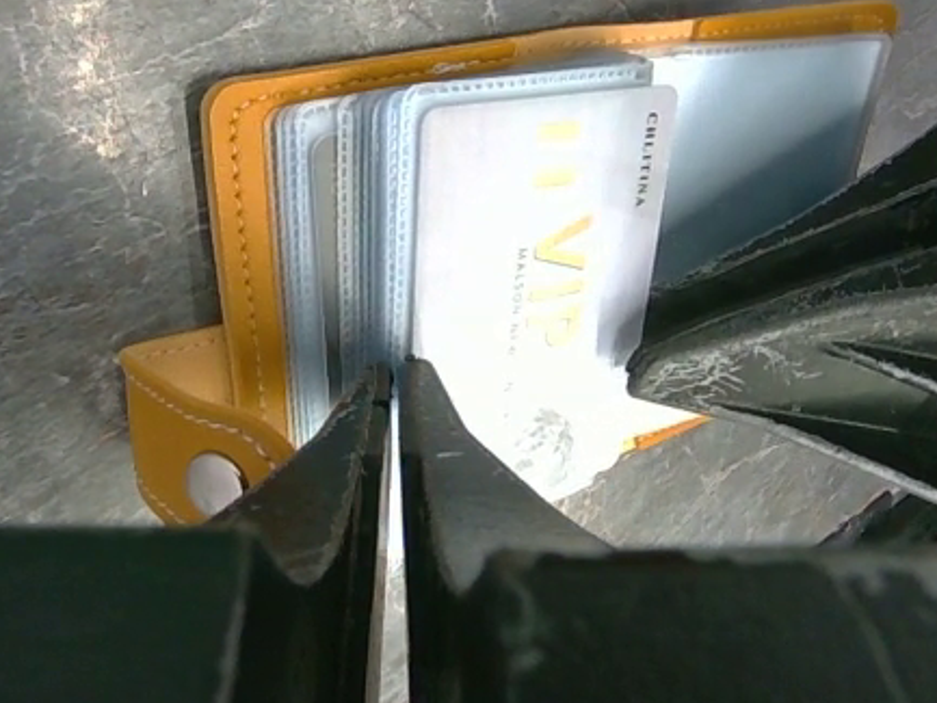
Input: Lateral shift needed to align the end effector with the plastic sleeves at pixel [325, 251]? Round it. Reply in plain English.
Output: To line the gripper up with the plastic sleeves at pixel [325, 251], it needs to move 0.01 meters to the left.
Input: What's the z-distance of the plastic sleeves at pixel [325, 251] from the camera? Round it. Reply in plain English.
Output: In camera coordinates, the plastic sleeves at pixel [325, 251] has a depth of 0.14 meters.
